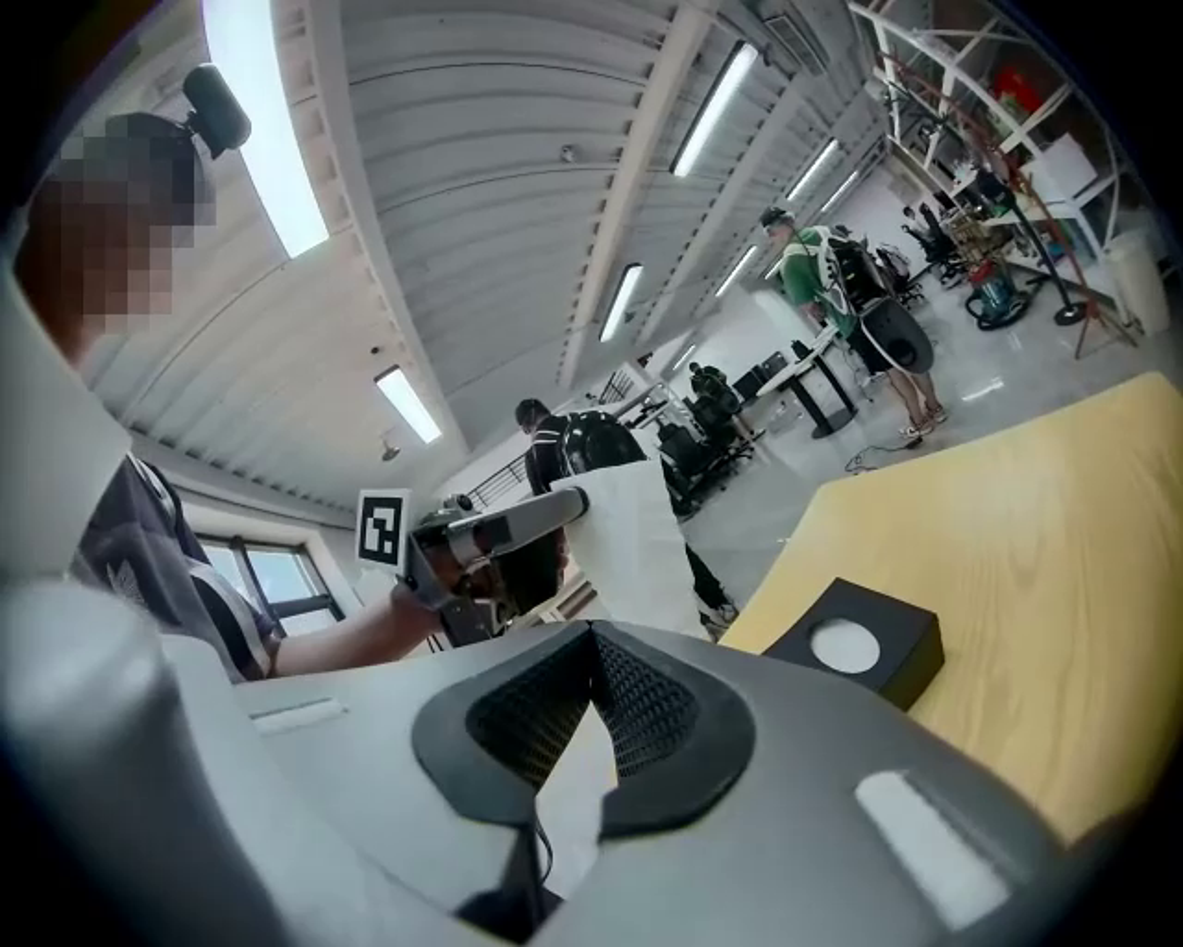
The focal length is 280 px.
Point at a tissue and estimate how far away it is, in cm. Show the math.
Location: (636, 539)
Endpoints: (582, 570), (685, 546)
Size in the image = √((685 − 582)² + (570 − 546)²) = 106 px
Physical size ≈ 8.3 cm
Distance from the camera = focal length × physical size ÷ size in the image = 280 × 8.3 ÷ 106 = 21.9 cm
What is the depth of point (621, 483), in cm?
21.5
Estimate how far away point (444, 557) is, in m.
0.198
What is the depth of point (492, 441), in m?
4.376
